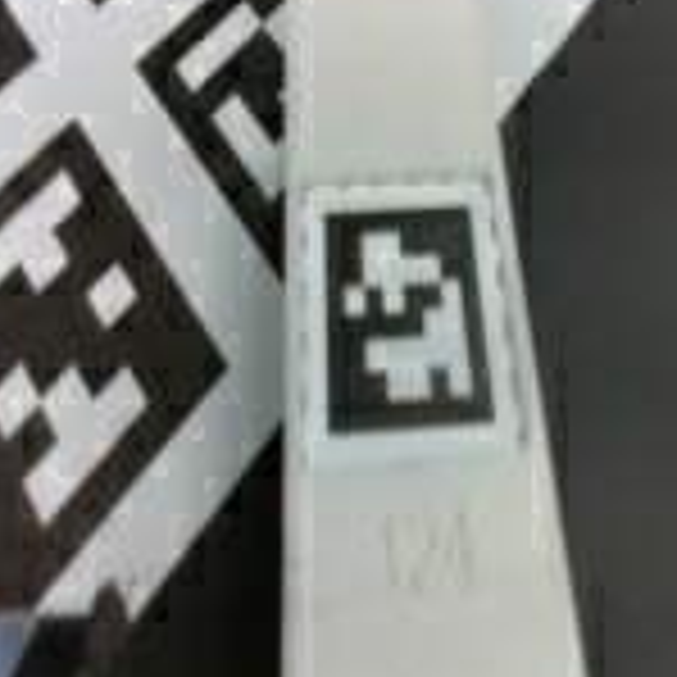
Input: which is deeper the spot at pixel (61, 661) or the spot at pixel (79, 597)
Use a full sentence.
Output: Comparing the spot at pixel (79, 597) and the spot at pixel (61, 661), the more distant object is the spot at pixel (79, 597).
Input: Now find how far the spot at pixel (374, 261) is from the spot at pixel (156, 347). Use a full sentence.
Output: The real-world distance between the spot at pixel (156, 347) and the spot at pixel (374, 261) is approximately 49 mm.
Input: Need the farther of the spot at pixel (156, 347) and the spot at pixel (511, 361) from the camera. Use a full sentence.
Output: Of the spot at pixel (156, 347) and the spot at pixel (511, 361), the more distant from the viewpoint is the spot at pixel (156, 347).
Input: Compare the depth of the spot at pixel (261, 452) and the spot at pixel (374, 261). Which is farther? Use a full sentence.
Output: Of the spot at pixel (261, 452) and the spot at pixel (374, 261), the more distant from the viewpoint is the spot at pixel (261, 452).
Input: How far into the scene is the spot at pixel (370, 2), counting from the camera? Use a full sentence.
Output: Seen from the camera, the spot at pixel (370, 2) lies at a depth of 108 mm.
